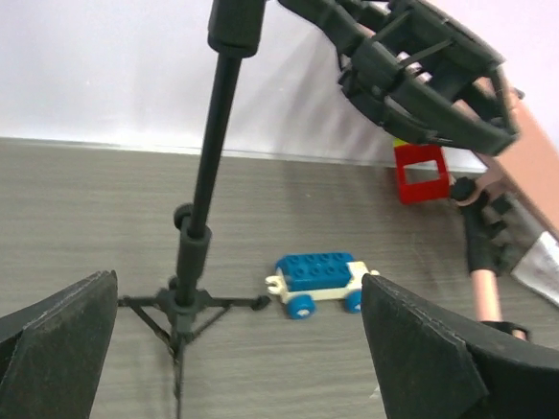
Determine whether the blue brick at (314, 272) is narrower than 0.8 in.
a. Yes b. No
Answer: b.
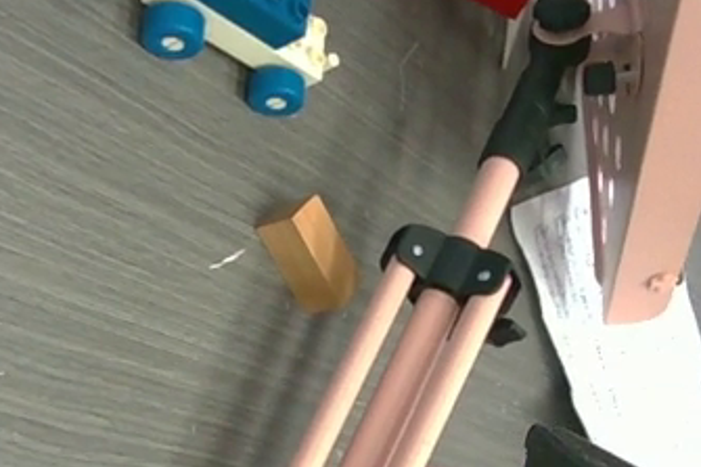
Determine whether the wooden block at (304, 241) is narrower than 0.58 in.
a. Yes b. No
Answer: b.
